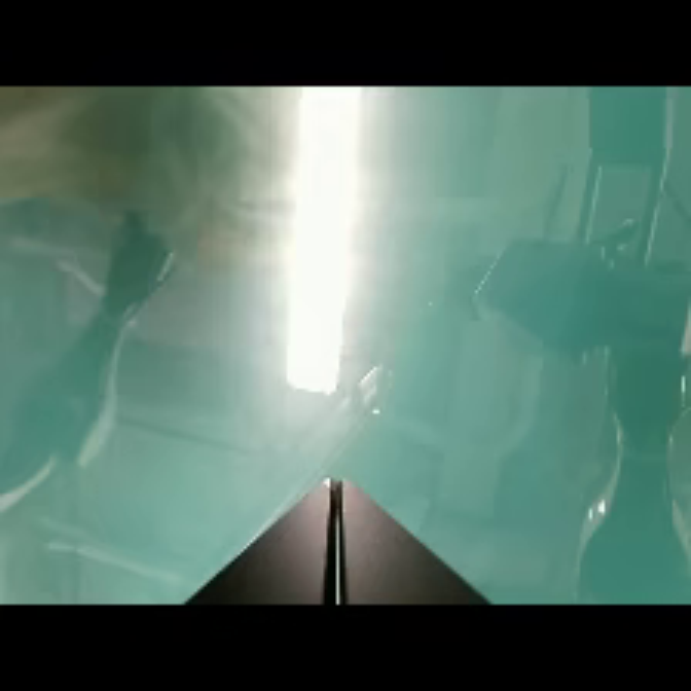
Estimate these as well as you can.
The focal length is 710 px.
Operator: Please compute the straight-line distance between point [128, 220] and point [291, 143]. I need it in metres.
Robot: 0.076 m.
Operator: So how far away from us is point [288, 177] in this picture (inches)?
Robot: 10.0 in.
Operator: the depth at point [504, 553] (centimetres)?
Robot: 27.8 cm.
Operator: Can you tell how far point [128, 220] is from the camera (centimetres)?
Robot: 28.2 cm.
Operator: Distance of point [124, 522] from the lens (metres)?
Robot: 0.339 m.
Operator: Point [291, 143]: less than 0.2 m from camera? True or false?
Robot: False.
